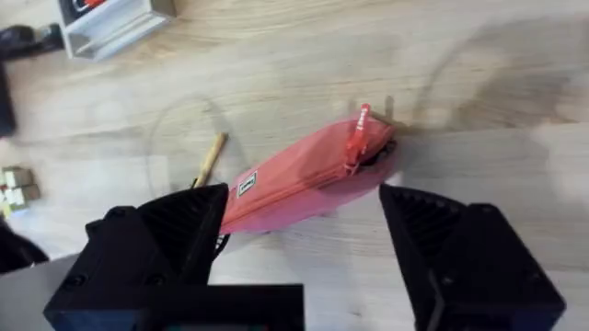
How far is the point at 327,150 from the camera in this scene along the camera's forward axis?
0.313 meters

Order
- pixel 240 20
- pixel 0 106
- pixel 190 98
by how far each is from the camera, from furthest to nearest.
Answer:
1. pixel 0 106
2. pixel 190 98
3. pixel 240 20

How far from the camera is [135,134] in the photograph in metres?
0.530

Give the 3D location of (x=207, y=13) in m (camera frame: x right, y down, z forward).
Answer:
(-0.118, -0.192, 0.438)

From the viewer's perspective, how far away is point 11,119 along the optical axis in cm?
66.8

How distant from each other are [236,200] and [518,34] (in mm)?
321

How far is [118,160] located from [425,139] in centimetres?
47.9

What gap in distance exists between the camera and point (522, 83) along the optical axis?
0.302m

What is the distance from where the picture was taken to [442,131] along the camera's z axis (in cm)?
33.7

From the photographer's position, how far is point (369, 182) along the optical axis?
317 millimetres

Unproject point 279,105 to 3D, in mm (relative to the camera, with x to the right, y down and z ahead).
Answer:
(-24, -68, 412)

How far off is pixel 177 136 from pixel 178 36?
14.0cm

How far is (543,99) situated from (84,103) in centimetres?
64.6

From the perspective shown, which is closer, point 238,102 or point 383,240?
point 383,240

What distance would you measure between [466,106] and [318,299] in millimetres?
287

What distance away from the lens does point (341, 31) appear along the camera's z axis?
0.366m

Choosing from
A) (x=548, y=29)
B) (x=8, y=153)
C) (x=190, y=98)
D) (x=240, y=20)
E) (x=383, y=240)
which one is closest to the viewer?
(x=548, y=29)

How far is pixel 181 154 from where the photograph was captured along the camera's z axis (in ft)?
1.620

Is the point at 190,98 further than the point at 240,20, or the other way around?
the point at 190,98

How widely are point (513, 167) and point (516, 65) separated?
0.306 feet

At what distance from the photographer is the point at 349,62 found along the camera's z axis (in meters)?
0.367

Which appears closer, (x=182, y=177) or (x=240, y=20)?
(x=240, y=20)

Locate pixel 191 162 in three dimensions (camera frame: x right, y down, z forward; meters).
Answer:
(-0.154, 0.002, 0.487)
